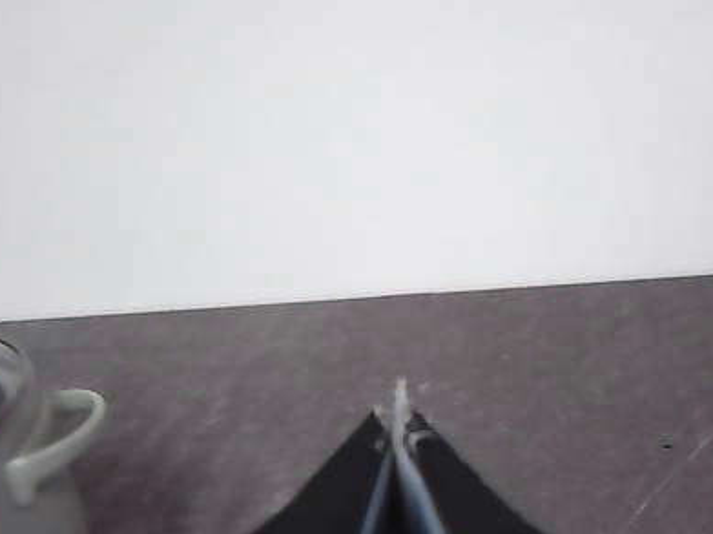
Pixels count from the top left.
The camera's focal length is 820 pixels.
For this image, is the camera closer to the spot at pixel column 460, row 465 or not, when compared with the spot at pixel column 604, row 361?
A. No
B. Yes
B

The spot at pixel column 161, row 451 vs the spot at pixel column 631, row 221, which is nearer the lens?
A. the spot at pixel column 631, row 221
B. the spot at pixel column 161, row 451
B

Distance, the spot at pixel column 604, row 361 to the spot at pixel column 681, row 237?
A. 19 cm
B. 31 cm
A

Need to know if the spot at pixel column 542, row 491 is further from the camera than the spot at pixel column 681, row 237.
A. Yes
B. No
B

How far into the scene is the spot at pixel column 358, row 421, counting from the camera?
A. 62 cm
B. 125 cm
C. 31 cm
A

Please estimate how far the spot at pixel column 460, row 465 lies from the spot at pixel column 542, row 491.
A. 44 cm
B. 21 cm
A

If I drew a straight line from the spot at pixel column 161, row 451 to the spot at pixel column 631, row 221, how long would it be?
A. 47 cm
B. 32 cm
A

